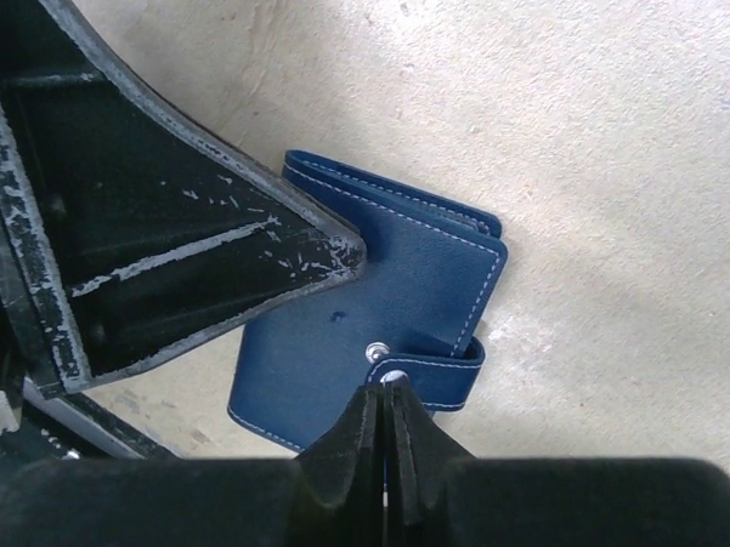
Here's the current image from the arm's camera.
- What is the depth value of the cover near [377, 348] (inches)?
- About 7.2 inches
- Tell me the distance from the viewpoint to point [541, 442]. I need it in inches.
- About 7.6 inches
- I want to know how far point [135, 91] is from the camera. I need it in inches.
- About 4.0 inches
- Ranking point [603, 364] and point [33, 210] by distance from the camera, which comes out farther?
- Point [603, 364]
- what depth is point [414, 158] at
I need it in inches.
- About 6.7 inches
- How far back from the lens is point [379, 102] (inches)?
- About 6.6 inches
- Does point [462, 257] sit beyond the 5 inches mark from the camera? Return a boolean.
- True
